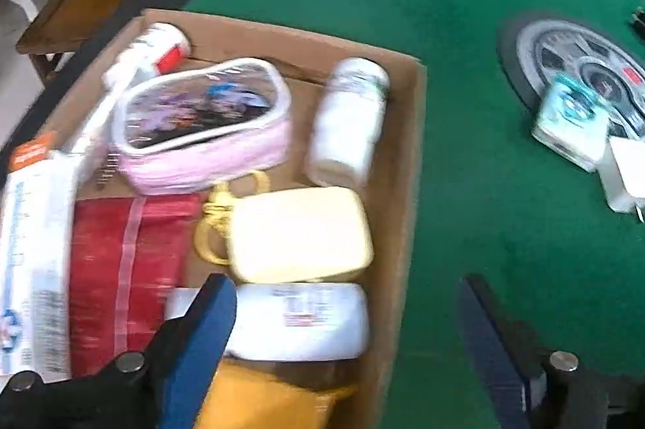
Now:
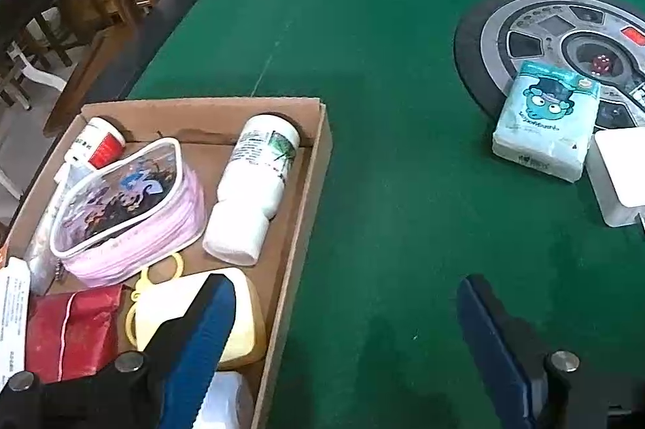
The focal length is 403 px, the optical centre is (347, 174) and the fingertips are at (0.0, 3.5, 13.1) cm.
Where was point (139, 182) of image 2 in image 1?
[231, 93]
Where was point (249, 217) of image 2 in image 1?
[357, 146]
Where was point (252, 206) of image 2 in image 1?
[360, 136]
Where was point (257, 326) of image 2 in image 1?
[371, 244]
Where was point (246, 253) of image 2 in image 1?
[353, 175]
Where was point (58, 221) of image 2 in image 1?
[120, 118]
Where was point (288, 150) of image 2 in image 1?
[385, 96]
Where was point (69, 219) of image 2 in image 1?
[137, 118]
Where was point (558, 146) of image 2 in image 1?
[584, 141]
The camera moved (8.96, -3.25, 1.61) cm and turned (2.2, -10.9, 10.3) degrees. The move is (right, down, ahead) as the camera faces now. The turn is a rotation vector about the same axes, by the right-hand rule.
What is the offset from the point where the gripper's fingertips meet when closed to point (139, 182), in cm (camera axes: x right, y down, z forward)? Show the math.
Same point in image 1: (231, 93)
Lens distortion: too large to triangulate
Depth ≈ 20.7 cm
Right of the camera ≈ -11.8 cm
Down from the camera ≈ 0.5 cm
Offset = (right, down, depth) - fingertips = (-11.8, 0.5, 20.7) - (0.0, 3.5, 13.1) = (-11.8, -3.0, 7.6) cm
Between the fingers? no
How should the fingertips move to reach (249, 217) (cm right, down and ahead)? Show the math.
Same point in image 1: (357, 146)
Lens distortion: small
Corrected for the turn = (357, 146) rotated by (-2.2, 10.9, -10.3) degrees = (431, 153)
Shift in x = 431 - 249 = 182 px
Pixels from centre = 431 - 347 = 84 px
Depth = (focal length · move right - pixels from centre · move ahead) / shift = (403 · 8.96 - 84 · 1.61) / 182 = (3610.88 - 135.24) / 182 = 3475.64 / 182 = 19.1 cm
Right of the camera = (x - centre x) · depth / focal length = (249 - 347) · 19.1 / 403 = -4.6 cm
Down from the camera = (y - centre y) · depth / focal length = (217 - 174) · 19.1 / 403 = 2.0 cm
Offset = (right, down, depth) - fingertips = (-4.6, 2.0, 19.1) - (0.0, 3.5, 13.1) = (-4.6, -1.5, 6.0) cm
Between the fingers? no
